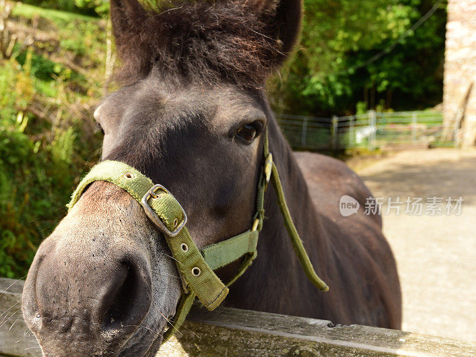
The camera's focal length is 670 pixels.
**What distance separates the point at (240, 58) from the metal buckle @ (157, 217)?**
About 21 cm.

**What distance separates the point at (244, 51) from the point at (181, 64)?**
About 7 cm.

**distance camera the metal buckle @ (157, 217)**
About 58 cm.

**How far does the point at (244, 51) lie from the point of view of this shot?**
About 70 cm.

**Less than 81 cm from the camera: is that where the point at (173, 247) is?**
Yes.

**Are the camera and the point at (181, 64) separated by more than 30 cm?**
Yes.

